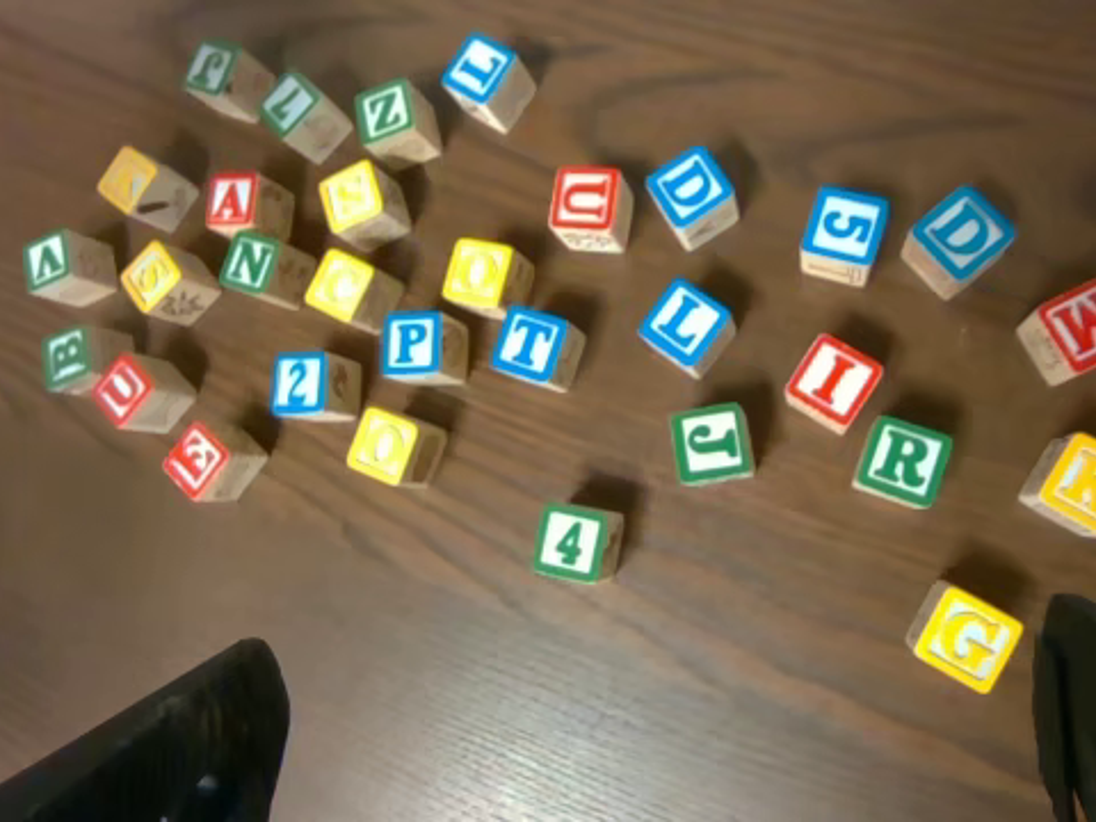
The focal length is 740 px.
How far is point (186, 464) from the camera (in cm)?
36.9
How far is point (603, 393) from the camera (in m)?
0.355
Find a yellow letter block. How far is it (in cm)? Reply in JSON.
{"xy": [1088, 480], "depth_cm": 27.5}
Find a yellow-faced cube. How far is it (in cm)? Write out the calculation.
Pixel: (966, 631)
Endpoints: (943, 673), (982, 601)
Apparent size = sqrt((982 - 943)**2 + (673 - 601)**2) = 82 px
Real size ~ 3.1 cm
Distance from the camera = focal length * real size / apparent size = 740 * 3.1 / 82 = 28.0 cm
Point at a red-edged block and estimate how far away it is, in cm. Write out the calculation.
Pixel: (839, 375)
Endpoints: (813, 416), (853, 350)
Apparent size = sqrt((853 - 813)**2 + (416 - 350)**2) = 77 px
Real size ~ 3.2 cm
Distance from the camera = focal length * real size / apparent size = 740 * 3.2 / 77 = 30.8 cm
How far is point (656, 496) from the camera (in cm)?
34.2
